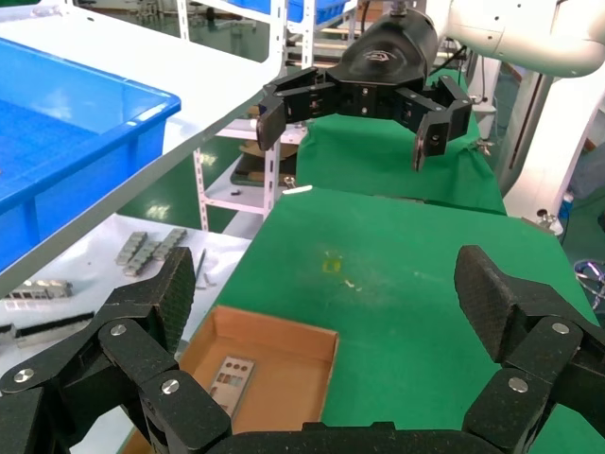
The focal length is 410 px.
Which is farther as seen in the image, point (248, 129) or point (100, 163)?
point (248, 129)

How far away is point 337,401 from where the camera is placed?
523 millimetres

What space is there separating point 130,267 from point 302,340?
0.470m

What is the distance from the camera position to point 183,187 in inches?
89.29

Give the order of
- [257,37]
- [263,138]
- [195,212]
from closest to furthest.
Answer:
[263,138] → [195,212] → [257,37]

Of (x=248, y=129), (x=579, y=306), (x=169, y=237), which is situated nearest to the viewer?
(x=579, y=306)

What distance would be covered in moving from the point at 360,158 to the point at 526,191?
35.24 inches

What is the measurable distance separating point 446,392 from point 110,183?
0.481 metres

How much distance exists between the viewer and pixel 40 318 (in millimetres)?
748

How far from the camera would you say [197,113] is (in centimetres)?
56.6

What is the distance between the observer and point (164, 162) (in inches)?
17.76

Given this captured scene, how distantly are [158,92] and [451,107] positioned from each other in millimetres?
317

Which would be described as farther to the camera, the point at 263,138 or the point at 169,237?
the point at 169,237

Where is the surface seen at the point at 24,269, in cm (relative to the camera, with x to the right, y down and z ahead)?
(-20.1, 3.0, 29.1)

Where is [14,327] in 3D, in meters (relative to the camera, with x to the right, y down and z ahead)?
(-0.504, 0.177, 0.702)

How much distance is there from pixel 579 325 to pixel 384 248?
0.702 meters

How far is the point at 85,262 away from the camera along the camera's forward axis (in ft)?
2.898

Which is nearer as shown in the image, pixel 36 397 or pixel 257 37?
pixel 36 397

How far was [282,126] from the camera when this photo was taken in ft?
1.004

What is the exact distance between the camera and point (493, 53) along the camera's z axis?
0.545 meters

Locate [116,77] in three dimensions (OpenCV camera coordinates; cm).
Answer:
(-20.4, -16.5, 44.8)

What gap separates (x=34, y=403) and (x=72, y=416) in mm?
17

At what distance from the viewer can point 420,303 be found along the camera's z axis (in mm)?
684
